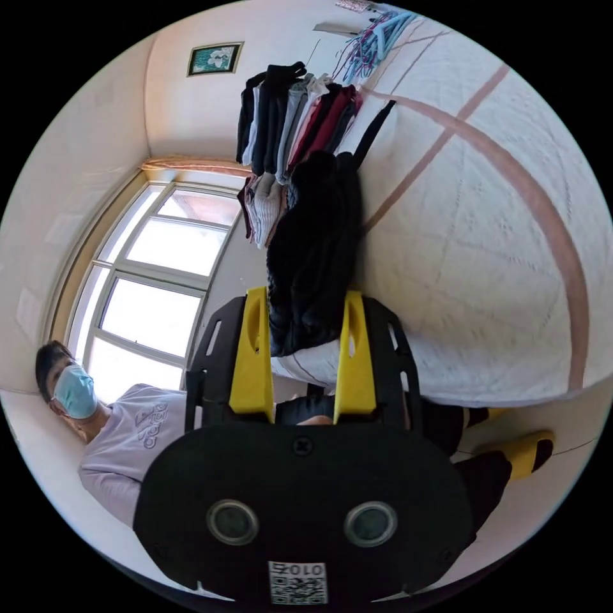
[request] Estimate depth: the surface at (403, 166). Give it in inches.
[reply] 4.0 in
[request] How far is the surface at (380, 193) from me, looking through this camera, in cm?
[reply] 13.2 cm
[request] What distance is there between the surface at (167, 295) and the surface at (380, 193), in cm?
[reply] 194.6 cm
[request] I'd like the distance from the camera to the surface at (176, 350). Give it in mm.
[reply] 1334 mm
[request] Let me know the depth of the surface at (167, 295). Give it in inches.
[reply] 56.8 in
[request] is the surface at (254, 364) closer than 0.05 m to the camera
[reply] No
